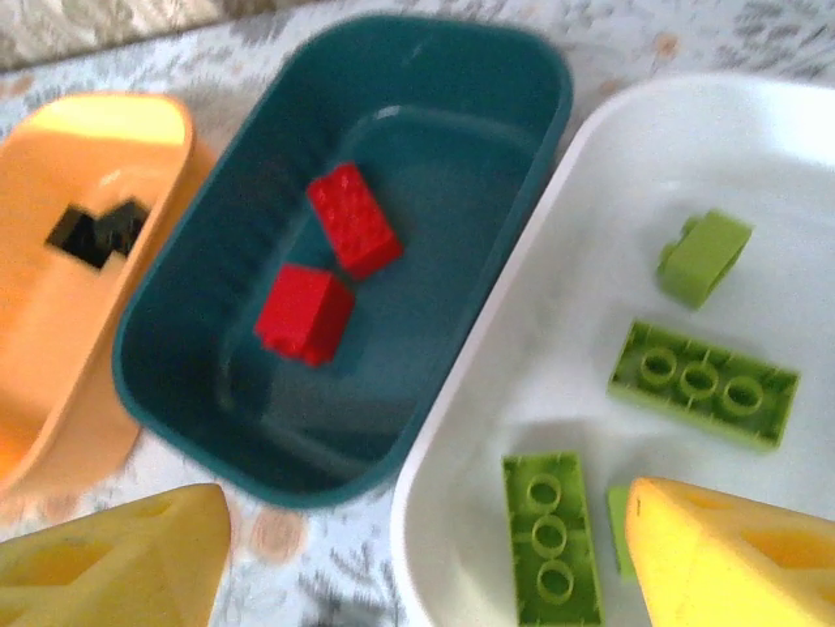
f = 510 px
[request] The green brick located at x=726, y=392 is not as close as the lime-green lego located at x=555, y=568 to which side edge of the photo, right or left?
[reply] Left.
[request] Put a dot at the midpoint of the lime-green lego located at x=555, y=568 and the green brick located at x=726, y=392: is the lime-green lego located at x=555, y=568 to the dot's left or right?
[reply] Left.
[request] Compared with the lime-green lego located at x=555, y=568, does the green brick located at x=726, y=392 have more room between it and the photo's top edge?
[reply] No.
